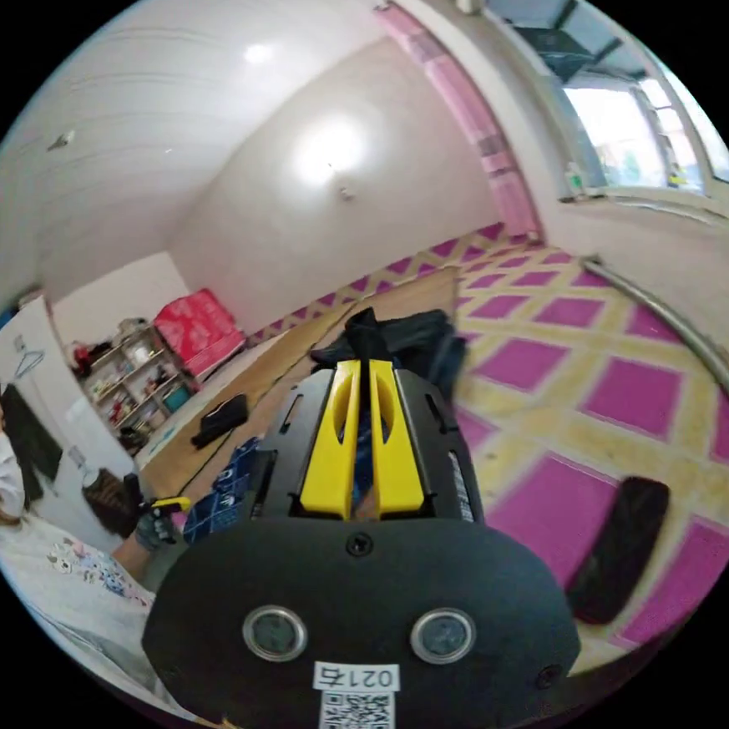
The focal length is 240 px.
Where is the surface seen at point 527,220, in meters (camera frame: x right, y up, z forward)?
(1.169, 1.035, 1.267)

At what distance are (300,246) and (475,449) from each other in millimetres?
2503

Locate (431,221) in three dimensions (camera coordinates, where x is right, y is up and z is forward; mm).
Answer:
(569, 1218, 1762)

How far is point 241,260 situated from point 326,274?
1.228m

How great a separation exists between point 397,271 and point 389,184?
79.7 cm

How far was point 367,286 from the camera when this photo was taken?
2.289 m

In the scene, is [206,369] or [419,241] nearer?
[419,241]

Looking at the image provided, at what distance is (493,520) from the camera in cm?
26.6

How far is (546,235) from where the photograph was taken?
47.82 inches

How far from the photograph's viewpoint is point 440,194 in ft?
5.264

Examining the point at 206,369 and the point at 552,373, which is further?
the point at 206,369

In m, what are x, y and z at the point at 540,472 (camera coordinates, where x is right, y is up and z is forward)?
(0.273, -0.167, 0.284)

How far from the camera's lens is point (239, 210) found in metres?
2.188

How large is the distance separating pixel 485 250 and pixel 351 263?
4.117 feet

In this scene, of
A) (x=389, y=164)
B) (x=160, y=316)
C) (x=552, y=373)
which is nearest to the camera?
(x=552, y=373)

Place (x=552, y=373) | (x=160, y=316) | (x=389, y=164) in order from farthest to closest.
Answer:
(x=160, y=316)
(x=389, y=164)
(x=552, y=373)

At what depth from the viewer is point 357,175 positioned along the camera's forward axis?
5.577 feet

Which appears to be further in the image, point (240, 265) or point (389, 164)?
point (240, 265)

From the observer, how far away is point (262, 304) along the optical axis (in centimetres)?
285.9

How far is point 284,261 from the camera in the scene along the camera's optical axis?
95.51 inches

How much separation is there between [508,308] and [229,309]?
3.498 meters

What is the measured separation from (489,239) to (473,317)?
138.0 centimetres

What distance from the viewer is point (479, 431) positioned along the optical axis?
41.9 cm
